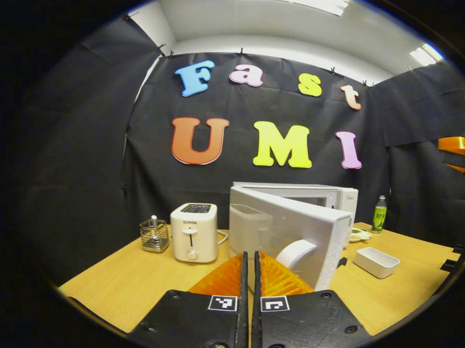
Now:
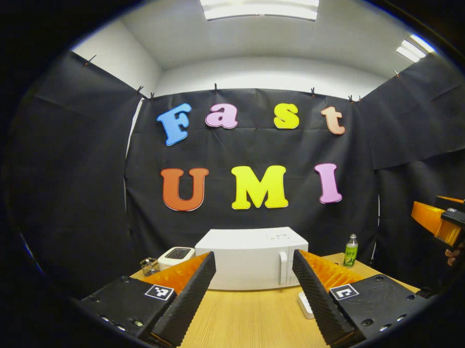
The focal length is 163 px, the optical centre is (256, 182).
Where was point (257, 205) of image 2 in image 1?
[281, 162]
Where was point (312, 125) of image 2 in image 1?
[332, 97]
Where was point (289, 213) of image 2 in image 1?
[311, 175]
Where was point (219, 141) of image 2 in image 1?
[242, 96]
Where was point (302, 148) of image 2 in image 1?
[323, 114]
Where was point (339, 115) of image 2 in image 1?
[356, 94]
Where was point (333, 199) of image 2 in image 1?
[354, 165]
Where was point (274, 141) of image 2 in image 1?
[298, 104]
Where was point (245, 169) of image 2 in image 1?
[269, 125]
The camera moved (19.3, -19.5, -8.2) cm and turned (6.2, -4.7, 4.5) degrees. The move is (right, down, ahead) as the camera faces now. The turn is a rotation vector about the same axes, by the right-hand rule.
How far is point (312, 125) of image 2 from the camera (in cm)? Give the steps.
Match in image 1: (332, 97)
Lens distortion: too large to triangulate
Estimated depth ~ 107.8 cm
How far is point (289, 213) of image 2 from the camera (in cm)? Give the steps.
Match in image 1: (311, 175)
Lens distortion: too large to triangulate
Estimated depth ~ 95.1 cm
